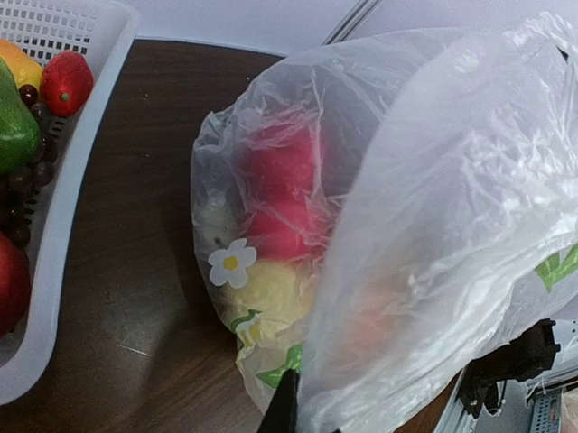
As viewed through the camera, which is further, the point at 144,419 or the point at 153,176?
the point at 153,176

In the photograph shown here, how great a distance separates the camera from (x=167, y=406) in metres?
0.19

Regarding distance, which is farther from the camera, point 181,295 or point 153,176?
point 153,176

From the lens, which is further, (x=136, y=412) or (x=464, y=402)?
(x=464, y=402)

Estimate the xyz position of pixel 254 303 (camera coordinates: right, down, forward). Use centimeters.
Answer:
(-3.0, 5.4, 20.7)

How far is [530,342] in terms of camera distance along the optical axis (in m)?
0.35

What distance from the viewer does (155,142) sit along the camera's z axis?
29.9 cm

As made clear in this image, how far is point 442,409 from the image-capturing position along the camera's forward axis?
1.133ft

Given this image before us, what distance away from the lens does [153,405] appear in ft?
0.59

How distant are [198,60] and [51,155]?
1.042 feet

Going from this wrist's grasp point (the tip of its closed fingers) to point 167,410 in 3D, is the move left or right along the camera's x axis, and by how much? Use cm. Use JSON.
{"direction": "left", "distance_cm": 9.7}

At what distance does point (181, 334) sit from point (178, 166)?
0.17 metres

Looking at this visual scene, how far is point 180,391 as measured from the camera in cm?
19.8

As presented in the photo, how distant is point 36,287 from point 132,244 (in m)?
0.14

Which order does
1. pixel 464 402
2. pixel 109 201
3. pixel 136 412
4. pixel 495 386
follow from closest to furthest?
pixel 136 412, pixel 109 201, pixel 464 402, pixel 495 386

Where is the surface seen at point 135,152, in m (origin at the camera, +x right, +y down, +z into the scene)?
(-0.166, -0.076, 0.278)

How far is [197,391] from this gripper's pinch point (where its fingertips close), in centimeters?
15.7

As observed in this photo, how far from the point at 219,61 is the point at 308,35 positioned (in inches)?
10.94

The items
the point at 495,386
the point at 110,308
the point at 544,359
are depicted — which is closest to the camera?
the point at 110,308

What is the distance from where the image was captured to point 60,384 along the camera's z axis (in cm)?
14.7

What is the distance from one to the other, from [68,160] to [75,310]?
119mm

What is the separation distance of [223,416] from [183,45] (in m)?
0.52

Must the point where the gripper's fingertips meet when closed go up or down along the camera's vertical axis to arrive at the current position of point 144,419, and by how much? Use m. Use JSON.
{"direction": "down", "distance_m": 0.087}

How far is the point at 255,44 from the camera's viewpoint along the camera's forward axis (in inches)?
21.87

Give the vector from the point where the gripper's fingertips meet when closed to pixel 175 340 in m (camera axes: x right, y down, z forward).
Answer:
(-0.097, 0.038, 0.124)

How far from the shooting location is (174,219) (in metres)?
0.27

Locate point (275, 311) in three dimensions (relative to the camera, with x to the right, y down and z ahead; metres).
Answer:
(-0.014, 0.059, 0.205)
